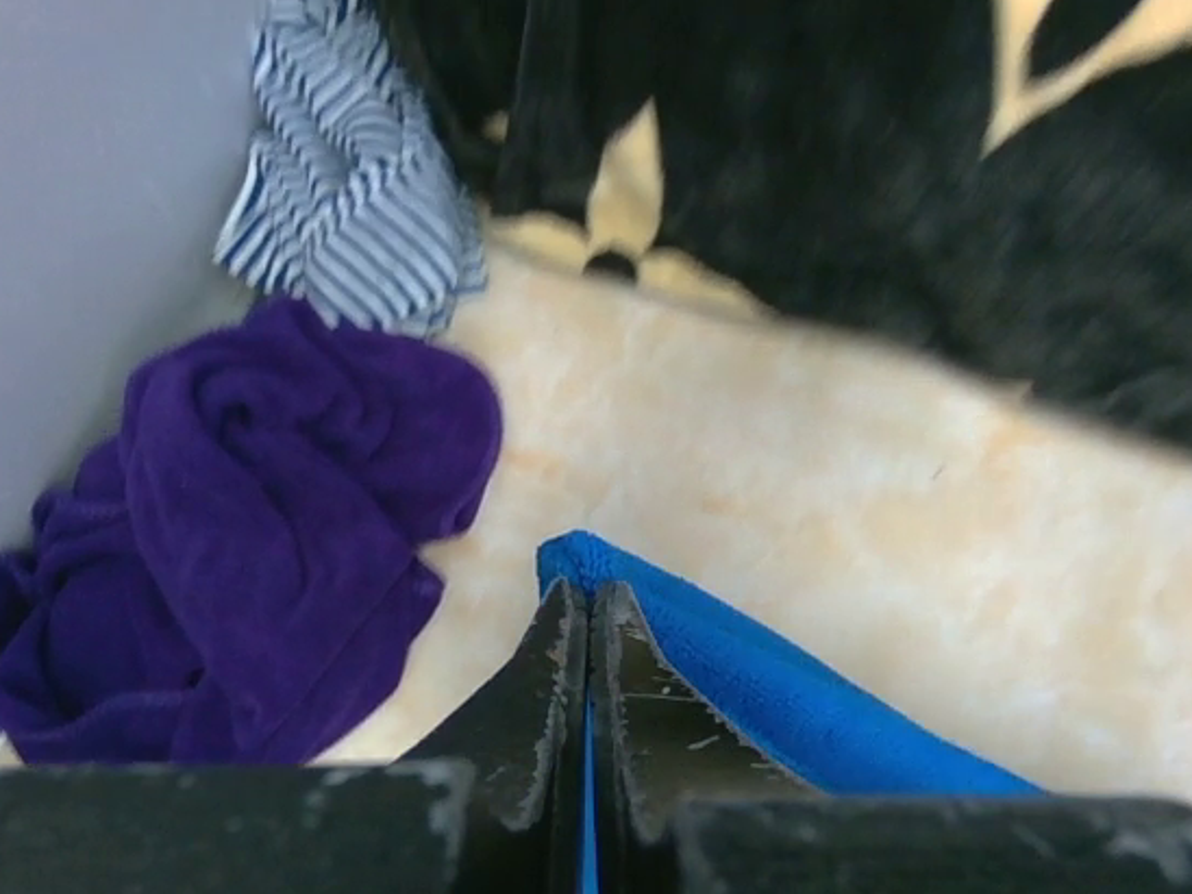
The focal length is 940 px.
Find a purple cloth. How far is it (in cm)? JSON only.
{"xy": [194, 627], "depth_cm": 37.5}
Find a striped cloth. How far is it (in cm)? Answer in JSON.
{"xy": [349, 233], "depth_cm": 42.5}
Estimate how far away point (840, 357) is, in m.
0.479
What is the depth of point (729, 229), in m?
0.423
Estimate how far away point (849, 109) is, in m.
0.353
